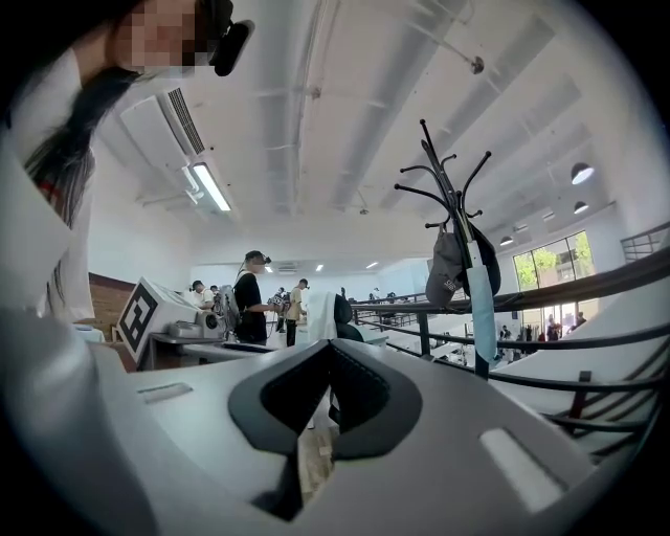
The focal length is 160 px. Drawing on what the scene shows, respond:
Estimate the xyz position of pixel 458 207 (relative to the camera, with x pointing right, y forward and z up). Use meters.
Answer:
(0.430, 0.454, 0.200)

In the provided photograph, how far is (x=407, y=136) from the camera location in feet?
7.030

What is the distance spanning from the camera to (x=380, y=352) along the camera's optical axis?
0.274 ft

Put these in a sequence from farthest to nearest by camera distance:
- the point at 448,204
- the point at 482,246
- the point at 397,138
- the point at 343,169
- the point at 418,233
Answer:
the point at 418,233 → the point at 343,169 → the point at 397,138 → the point at 448,204 → the point at 482,246

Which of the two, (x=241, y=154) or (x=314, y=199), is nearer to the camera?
(x=241, y=154)

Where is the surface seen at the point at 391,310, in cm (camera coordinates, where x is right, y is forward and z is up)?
(50.6, 135.4, -40.8)

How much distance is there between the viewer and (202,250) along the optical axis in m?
3.264

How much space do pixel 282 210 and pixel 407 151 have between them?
3055mm

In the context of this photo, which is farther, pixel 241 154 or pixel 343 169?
pixel 343 169

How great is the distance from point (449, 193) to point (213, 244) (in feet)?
14.813

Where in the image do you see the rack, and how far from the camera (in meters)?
[452, 199], 0.467 meters

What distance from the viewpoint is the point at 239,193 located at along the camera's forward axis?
2.807 meters

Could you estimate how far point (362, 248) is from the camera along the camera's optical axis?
13.832 feet

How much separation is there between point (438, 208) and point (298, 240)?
13.614 feet

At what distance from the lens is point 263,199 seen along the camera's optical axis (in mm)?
3167

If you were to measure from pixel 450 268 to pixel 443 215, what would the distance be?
5059 millimetres

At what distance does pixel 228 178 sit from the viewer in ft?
7.778

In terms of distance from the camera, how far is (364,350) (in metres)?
0.087

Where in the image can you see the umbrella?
(482,297)
